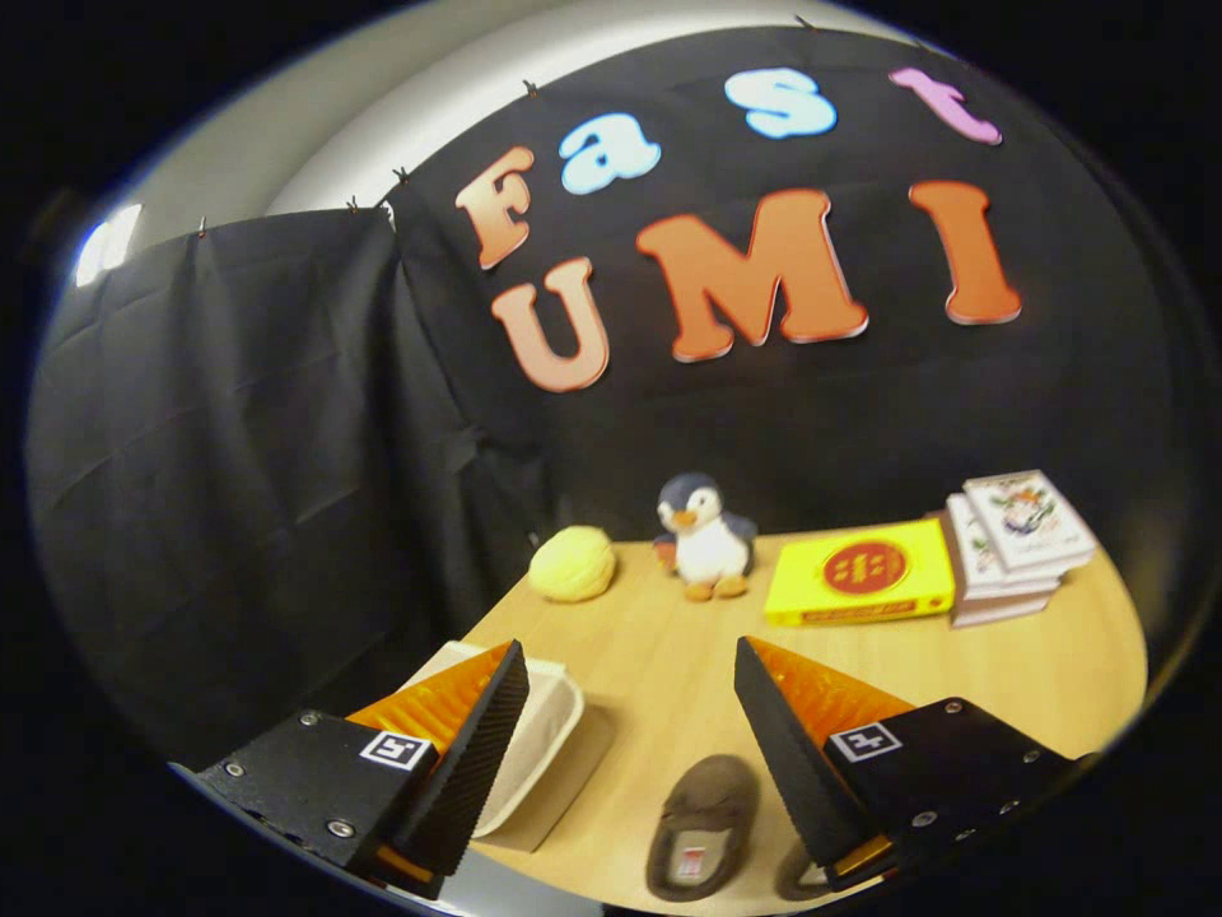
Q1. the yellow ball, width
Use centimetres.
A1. 15.4 cm

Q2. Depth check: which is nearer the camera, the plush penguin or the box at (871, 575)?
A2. The box

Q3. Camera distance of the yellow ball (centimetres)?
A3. 70.3 cm

